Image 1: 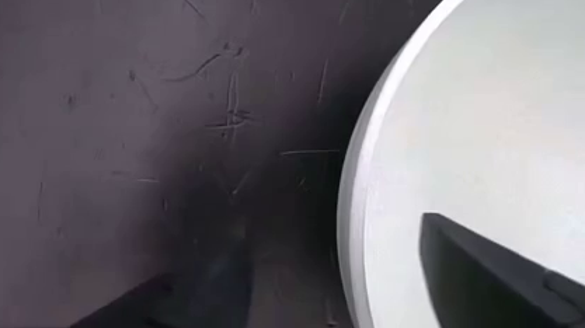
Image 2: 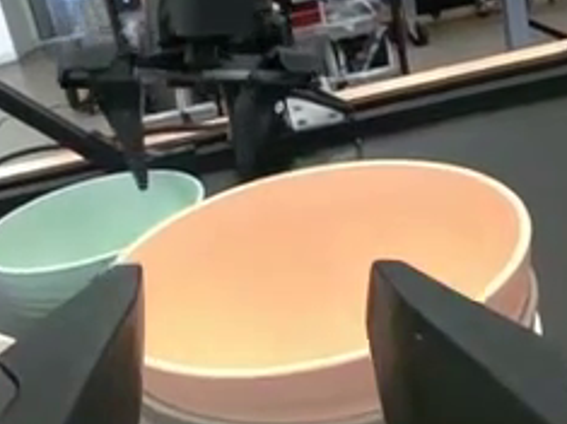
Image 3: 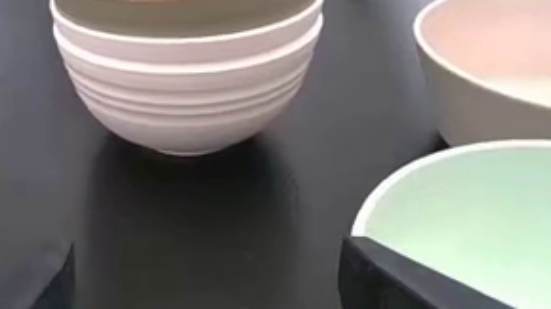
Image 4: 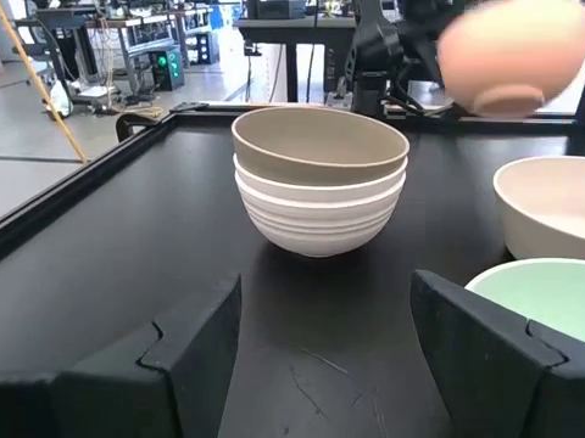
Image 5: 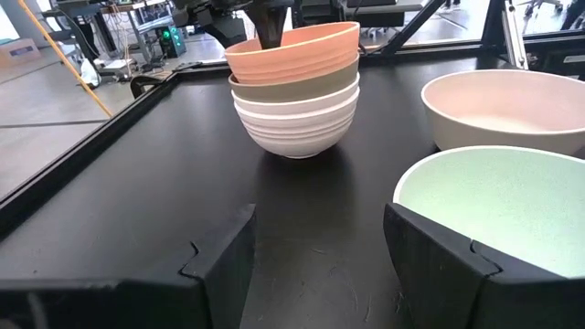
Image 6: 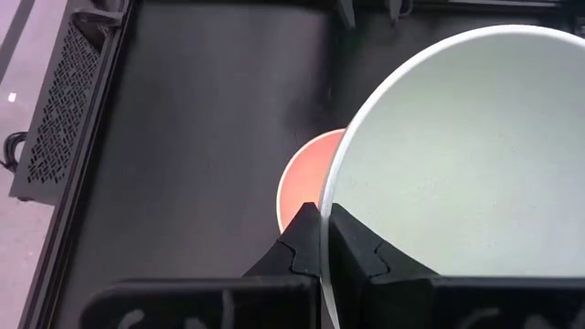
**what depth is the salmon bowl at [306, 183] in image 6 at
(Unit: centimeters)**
28.3

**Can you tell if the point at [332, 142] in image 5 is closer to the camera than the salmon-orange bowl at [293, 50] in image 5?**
No.

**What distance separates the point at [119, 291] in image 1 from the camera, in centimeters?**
16.8

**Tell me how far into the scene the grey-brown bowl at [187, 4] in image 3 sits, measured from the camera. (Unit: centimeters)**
27.7

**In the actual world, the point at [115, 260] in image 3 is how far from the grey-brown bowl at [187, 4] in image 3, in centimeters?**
12.7

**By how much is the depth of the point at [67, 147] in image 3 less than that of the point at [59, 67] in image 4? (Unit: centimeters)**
406.5

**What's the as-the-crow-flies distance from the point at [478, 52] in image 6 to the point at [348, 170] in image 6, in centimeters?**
6.7

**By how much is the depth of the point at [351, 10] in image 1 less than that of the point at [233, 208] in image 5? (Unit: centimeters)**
13.3

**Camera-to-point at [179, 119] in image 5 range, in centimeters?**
52.8

